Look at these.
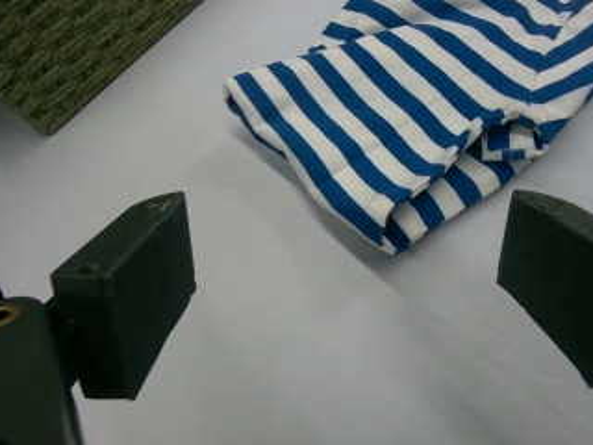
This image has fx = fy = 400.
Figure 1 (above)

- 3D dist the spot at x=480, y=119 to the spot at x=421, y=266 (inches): 2.6
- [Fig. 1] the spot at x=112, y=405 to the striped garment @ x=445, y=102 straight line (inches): 8.3
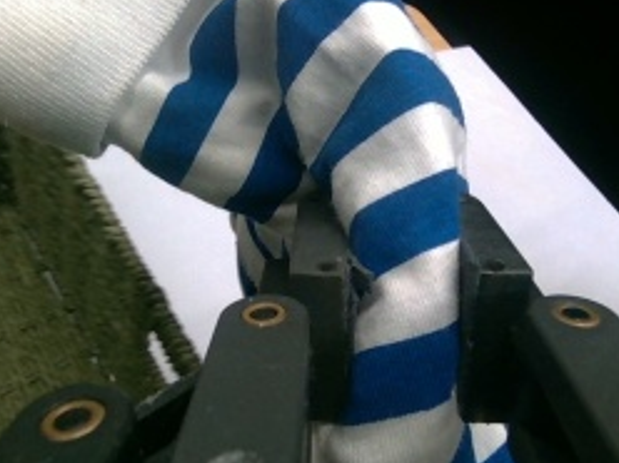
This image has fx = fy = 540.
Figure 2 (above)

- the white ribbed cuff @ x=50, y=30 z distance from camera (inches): 3.7
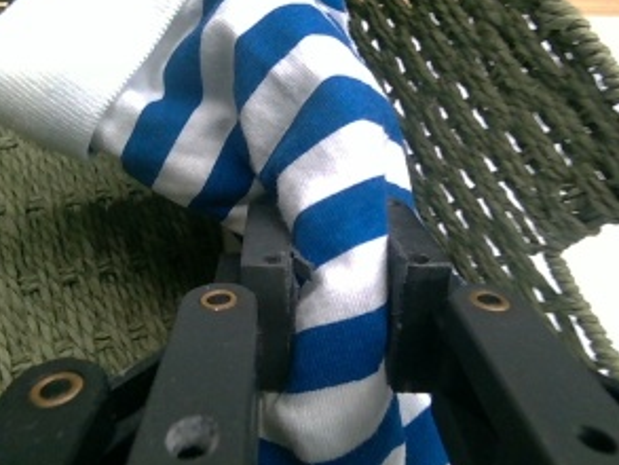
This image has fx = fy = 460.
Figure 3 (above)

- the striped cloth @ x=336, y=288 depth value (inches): 3.3
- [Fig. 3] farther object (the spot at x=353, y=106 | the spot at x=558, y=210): spot at x=558, y=210
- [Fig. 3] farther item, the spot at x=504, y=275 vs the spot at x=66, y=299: spot at x=504, y=275
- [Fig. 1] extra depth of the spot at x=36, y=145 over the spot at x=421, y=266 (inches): 6.7
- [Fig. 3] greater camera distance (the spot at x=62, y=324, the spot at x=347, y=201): spot at x=62, y=324
